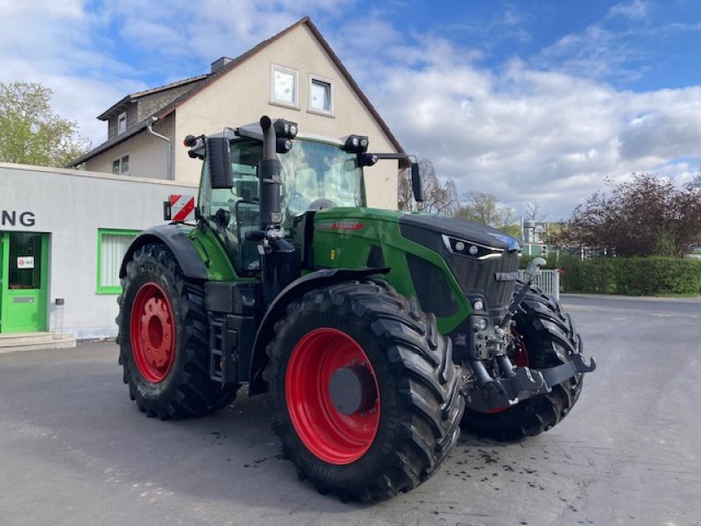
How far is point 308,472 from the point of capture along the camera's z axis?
369 cm

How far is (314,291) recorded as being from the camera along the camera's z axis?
376cm

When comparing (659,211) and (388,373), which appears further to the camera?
(659,211)

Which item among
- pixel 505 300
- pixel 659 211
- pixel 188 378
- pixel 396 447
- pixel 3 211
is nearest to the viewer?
pixel 396 447

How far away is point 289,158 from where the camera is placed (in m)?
4.85

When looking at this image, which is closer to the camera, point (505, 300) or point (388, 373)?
point (388, 373)

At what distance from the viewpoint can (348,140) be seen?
5.25 m

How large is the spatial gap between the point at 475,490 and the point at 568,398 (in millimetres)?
1161

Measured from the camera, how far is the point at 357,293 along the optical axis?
3516 mm

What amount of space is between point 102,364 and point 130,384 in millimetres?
3175

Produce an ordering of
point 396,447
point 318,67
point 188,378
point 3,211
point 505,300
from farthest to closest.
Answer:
1. point 318,67
2. point 3,211
3. point 188,378
4. point 505,300
5. point 396,447

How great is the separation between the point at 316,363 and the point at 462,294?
108 cm

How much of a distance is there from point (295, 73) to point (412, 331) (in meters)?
17.4

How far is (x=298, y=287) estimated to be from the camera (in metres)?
3.87

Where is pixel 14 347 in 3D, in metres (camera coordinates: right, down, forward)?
(-5.56, 1.40, 9.78)

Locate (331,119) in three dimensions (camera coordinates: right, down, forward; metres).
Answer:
(-0.64, -4.88, 20.17)

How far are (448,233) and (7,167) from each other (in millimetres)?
9094

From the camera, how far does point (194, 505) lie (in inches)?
140

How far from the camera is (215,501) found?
361 cm

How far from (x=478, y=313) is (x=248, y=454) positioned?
2.07 metres

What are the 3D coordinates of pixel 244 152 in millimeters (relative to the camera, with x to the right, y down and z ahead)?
(-924, -962, 5137)

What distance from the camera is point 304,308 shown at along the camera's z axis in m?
3.72

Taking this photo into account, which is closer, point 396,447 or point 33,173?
point 396,447
